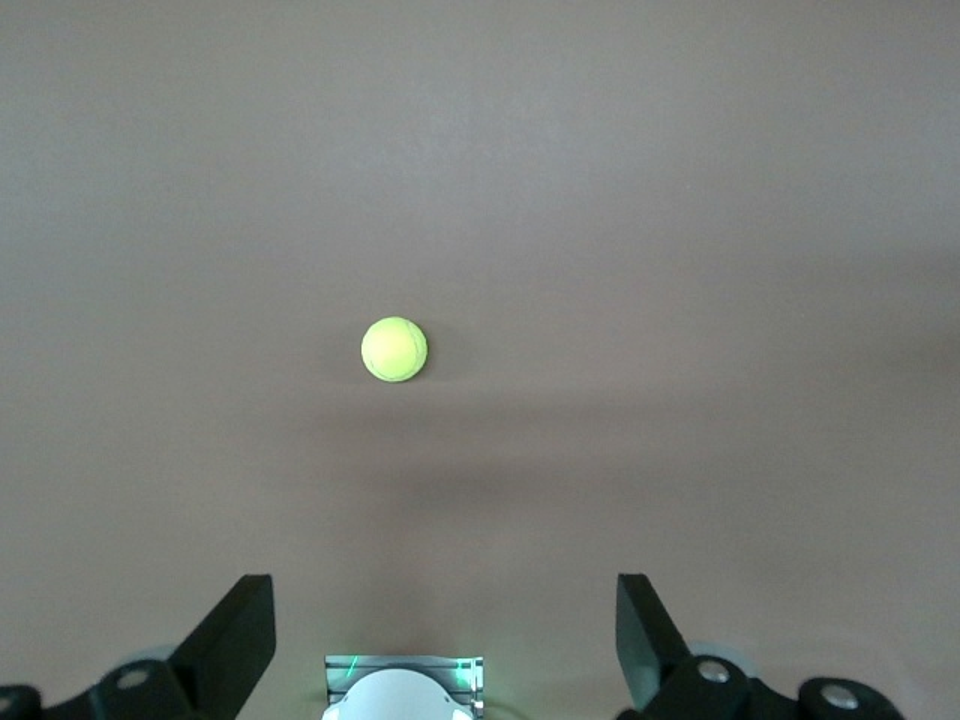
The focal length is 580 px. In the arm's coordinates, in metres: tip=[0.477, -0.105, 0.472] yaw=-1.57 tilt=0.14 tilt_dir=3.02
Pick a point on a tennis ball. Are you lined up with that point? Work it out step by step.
Tennis ball: at (395, 344)
Spot straight below the gripper: (483, 323)
Error right in the image ≈ -0.087 m
Error up in the image ≈ -0.012 m
Image right, in the arm's axes = (cos(yaw), sin(yaw)) = (cos(-1.57), sin(-1.57)) = (0.001, -1.000)
Image up, in the arm's axes = (-sin(yaw), cos(yaw)) = (1.000, 0.001)
Move = error right × image right + error up × image up = -0.087 × (0.001, -1.000) + (-0.012) × (1.000, 0.001) = (-0.012, 0.087) m
Goal = tip + move = (0.477, -0.105) + (-0.012, 0.087) = (0.465, -0.018) m
Distance to move = √((-0.012)² + 0.087²) = 0.088 m
Lined up (within 0.02 m)? 0.088 ≥ 0.02, so no
